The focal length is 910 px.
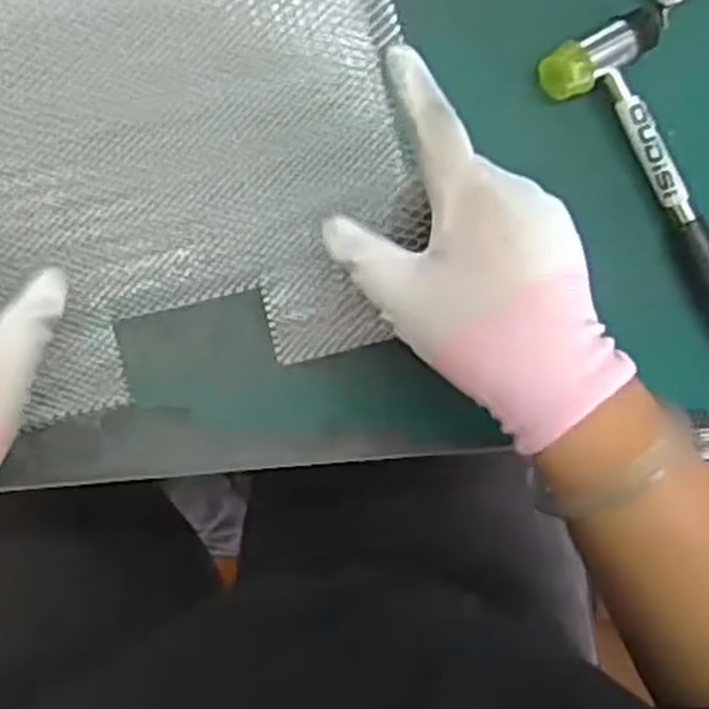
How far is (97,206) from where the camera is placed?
1.465 feet

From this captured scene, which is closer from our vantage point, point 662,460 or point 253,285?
point 662,460

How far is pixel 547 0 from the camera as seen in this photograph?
20.34 inches

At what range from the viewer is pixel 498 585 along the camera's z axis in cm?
50.9

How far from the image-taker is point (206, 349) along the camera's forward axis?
1.505ft

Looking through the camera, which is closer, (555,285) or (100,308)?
(555,285)

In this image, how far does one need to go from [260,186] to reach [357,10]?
9.3 cm

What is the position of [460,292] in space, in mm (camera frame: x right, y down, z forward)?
(44, -25, 388)

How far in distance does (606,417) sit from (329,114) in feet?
0.631

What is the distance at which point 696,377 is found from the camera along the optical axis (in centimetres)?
50.7

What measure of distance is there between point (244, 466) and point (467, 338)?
13.9cm

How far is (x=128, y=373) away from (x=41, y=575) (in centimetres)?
24.7

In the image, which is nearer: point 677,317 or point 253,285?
point 253,285

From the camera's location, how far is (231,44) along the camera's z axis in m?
0.446

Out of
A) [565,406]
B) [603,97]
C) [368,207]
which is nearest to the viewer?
[565,406]

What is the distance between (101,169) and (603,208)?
26.6 cm

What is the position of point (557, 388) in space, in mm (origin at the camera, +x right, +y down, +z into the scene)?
(83, 15, 383)

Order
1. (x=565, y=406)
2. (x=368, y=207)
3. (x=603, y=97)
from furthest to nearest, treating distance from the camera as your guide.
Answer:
1. (x=603, y=97)
2. (x=368, y=207)
3. (x=565, y=406)

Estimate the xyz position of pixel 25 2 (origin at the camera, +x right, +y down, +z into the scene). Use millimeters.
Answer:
(-154, -163, 426)

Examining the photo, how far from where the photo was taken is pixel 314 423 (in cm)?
46.2

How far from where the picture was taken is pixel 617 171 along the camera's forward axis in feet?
1.644

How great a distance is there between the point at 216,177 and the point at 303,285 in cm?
6.9

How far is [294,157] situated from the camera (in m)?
0.451
